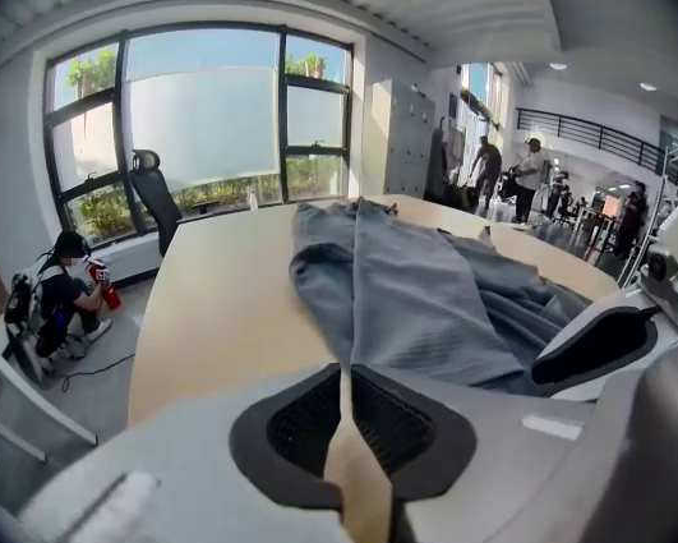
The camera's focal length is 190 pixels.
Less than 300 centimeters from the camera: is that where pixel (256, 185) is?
yes

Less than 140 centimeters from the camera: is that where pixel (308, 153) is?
no

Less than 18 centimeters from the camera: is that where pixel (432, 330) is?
yes

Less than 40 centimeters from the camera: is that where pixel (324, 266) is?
yes

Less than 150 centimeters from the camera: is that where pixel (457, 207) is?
no

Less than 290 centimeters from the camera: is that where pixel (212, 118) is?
yes

